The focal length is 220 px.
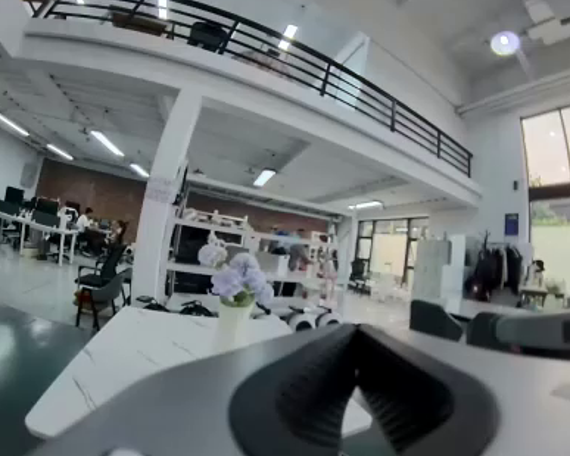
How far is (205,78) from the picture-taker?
200.8 centimetres

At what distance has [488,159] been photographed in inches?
137.22

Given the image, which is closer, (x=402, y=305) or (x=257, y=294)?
(x=257, y=294)

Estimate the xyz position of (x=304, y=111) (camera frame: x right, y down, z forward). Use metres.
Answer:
(0.164, -1.325, 2.350)

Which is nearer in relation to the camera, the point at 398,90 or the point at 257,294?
the point at 257,294

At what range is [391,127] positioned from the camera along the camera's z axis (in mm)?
3055

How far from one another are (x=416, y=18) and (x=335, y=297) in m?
5.731

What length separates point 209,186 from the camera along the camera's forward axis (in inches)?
94.26

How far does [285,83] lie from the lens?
2187 mm

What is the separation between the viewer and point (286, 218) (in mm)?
7169

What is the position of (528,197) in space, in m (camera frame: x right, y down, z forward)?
(4.701, -0.576, 2.671)

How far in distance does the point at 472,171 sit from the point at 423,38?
3354 millimetres

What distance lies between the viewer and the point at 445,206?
173.80 inches

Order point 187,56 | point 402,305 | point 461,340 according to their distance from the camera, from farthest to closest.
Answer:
point 402,305
point 187,56
point 461,340

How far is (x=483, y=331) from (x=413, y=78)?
465.5 centimetres

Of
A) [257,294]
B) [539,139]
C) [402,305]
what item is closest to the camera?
[257,294]

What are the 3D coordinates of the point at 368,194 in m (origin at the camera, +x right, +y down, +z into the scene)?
(2.009, -0.816, 5.078)

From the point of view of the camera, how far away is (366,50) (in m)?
3.113

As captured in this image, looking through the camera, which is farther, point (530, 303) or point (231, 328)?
point (530, 303)

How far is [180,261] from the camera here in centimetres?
222.1

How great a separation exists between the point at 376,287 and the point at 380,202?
2.723 m

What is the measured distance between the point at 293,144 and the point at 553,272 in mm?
5272

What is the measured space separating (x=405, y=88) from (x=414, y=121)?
0.722 meters
